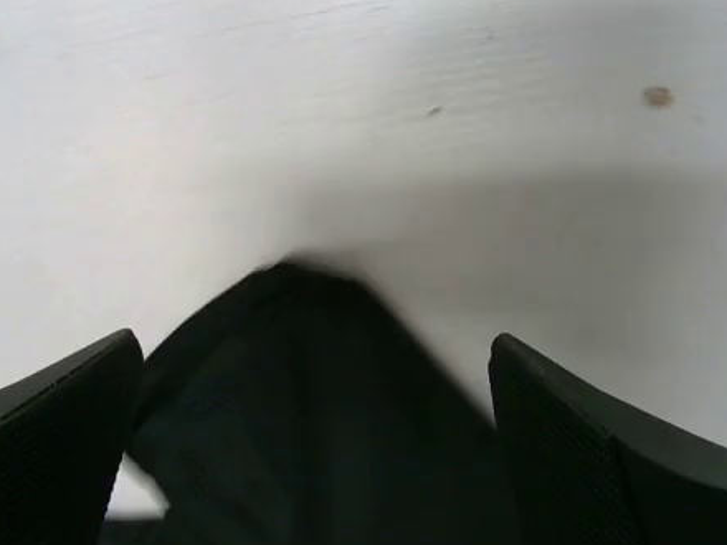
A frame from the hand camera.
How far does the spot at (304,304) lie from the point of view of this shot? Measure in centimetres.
Approx. 20.8 cm.
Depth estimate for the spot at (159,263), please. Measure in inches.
Approx. 8.6 in.
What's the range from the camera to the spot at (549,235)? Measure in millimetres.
Approx. 176 mm.
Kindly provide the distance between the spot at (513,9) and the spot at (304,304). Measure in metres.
Approx. 0.105 m.
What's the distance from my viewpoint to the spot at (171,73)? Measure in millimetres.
Approx. 187 mm.
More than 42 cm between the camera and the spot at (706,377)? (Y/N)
N.
